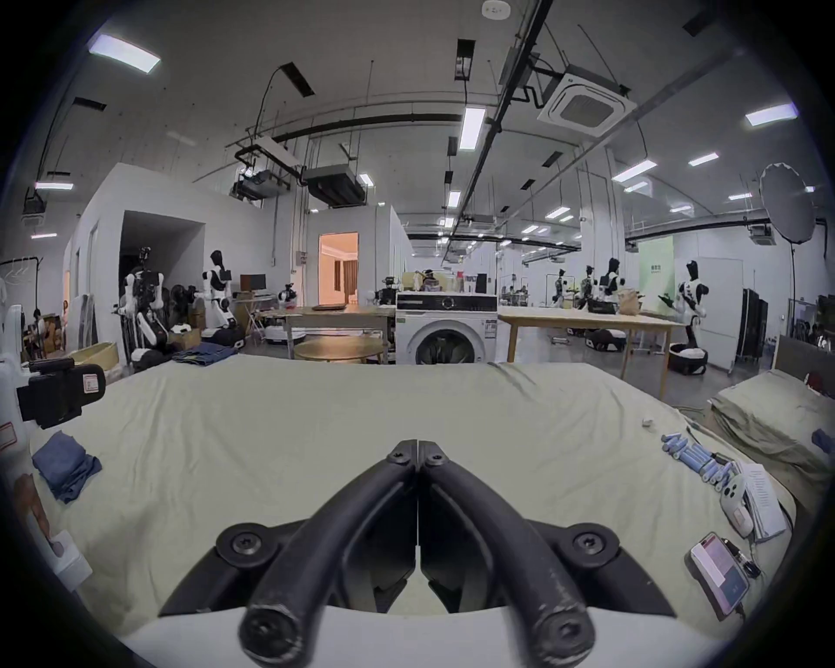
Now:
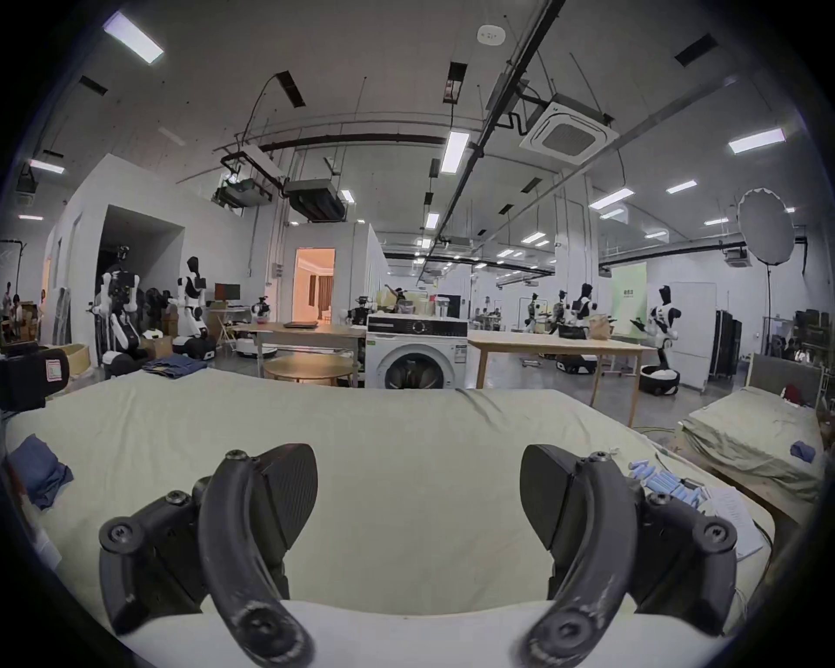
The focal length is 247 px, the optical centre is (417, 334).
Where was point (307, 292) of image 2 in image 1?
[333, 277]
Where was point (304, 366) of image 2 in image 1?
[334, 348]
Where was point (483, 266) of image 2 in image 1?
[508, 244]
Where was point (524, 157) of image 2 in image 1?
[543, 130]
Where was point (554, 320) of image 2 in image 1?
[582, 296]
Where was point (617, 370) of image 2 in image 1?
[646, 348]
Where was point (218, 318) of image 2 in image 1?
[246, 307]
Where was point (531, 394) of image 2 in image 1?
[563, 367]
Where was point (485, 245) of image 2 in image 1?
[509, 222]
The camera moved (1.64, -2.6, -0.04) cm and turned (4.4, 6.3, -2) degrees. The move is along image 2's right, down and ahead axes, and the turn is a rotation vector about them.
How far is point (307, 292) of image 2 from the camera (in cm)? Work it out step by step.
In image 1: (333, 277)
Lens distortion: small
Corrected for the turn = (333, 277) rotated by (-4.4, -6.3, 2) degrees = (305, 291)
Disparity in x = 305 − 307 = -2 px, too small to triangulate
Depth by eye ≈ 688.3 cm
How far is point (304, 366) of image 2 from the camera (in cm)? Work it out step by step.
In image 1: (334, 348)
Lens distortion: small
Corrected for the turn = (334, 348) rotated by (-4.4, -6.3, 2) degrees = (301, 365)
Disparity in x = 301 − 304 = -3 px, too small to triangulate
Depth by eye ≈ 175.3 cm
